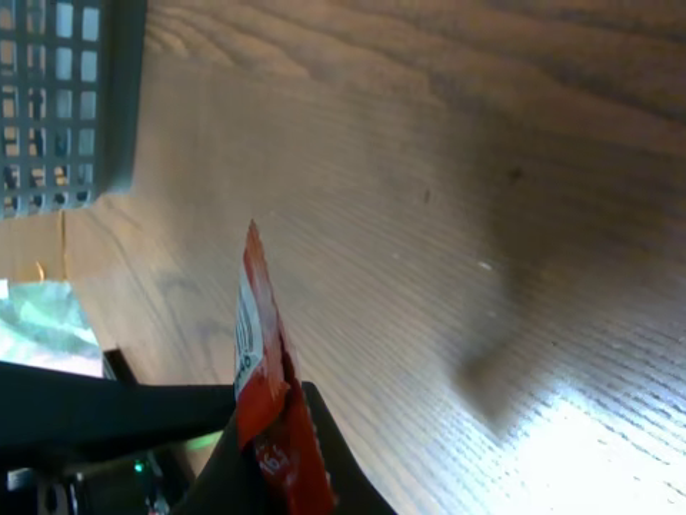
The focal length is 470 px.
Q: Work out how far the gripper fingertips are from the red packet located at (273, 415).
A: About 1.8 centimeters straight-line.
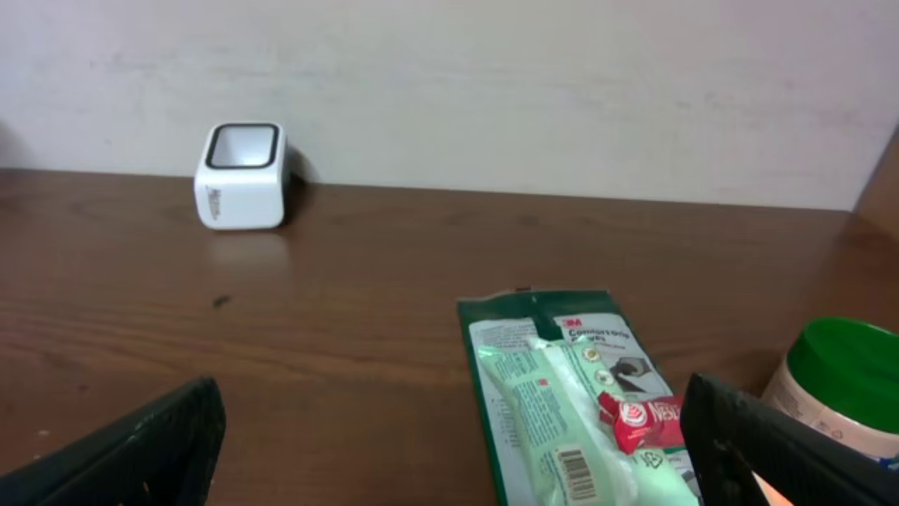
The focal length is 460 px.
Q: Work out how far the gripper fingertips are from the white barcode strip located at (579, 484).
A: About 17.0 centimeters straight-line.
